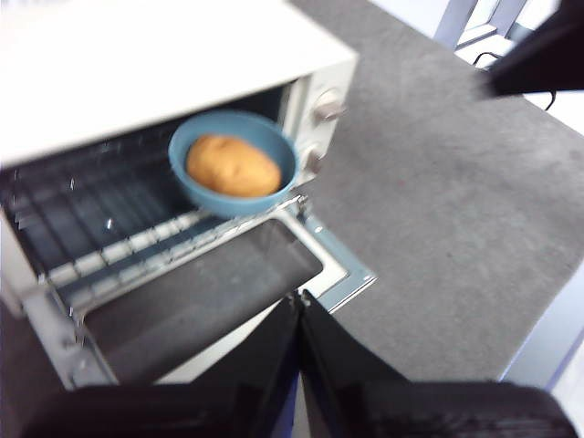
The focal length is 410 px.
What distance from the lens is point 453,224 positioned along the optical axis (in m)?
0.59

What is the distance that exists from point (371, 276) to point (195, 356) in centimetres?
22.3

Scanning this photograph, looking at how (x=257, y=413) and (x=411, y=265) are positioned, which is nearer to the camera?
(x=257, y=413)

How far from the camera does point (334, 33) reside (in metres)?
0.91

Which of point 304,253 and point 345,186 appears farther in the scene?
point 345,186

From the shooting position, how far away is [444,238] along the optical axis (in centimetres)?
57.4

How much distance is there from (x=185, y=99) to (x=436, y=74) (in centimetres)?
70.7

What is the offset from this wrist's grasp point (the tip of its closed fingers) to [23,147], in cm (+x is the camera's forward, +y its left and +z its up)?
(13.2, 17.0, 7.4)

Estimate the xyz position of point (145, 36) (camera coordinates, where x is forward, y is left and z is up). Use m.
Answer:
(0.364, 0.134, 0.160)

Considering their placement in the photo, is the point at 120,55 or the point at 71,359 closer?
the point at 120,55

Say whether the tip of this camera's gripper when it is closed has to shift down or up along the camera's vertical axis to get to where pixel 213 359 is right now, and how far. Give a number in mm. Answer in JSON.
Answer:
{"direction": "down", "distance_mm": 107}

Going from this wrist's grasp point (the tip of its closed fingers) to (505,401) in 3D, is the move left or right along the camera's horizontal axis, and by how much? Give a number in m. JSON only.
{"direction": "right", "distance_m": 0.025}

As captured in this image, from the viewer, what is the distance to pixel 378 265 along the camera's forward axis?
520 millimetres

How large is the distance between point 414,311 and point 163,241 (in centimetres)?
29.5

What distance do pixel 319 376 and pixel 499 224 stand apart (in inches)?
23.89

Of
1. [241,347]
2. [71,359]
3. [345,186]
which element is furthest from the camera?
[345,186]

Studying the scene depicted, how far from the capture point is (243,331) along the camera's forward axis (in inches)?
16.85

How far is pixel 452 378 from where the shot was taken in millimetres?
445

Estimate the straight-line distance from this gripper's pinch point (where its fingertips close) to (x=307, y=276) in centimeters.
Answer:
36.5

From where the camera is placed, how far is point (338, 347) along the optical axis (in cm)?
9.1

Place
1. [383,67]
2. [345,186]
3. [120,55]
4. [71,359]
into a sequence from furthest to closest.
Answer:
[383,67]
[345,186]
[71,359]
[120,55]

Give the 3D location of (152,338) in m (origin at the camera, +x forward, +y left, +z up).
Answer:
(0.405, 0.142, -0.115)

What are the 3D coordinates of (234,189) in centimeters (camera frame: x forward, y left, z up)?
(39.2, 6.1, 2.9)

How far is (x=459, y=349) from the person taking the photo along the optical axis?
1.536 ft

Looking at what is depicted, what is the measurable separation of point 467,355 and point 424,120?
0.44 m

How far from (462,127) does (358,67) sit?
235 millimetres

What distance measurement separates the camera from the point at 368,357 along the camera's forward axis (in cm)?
8.7
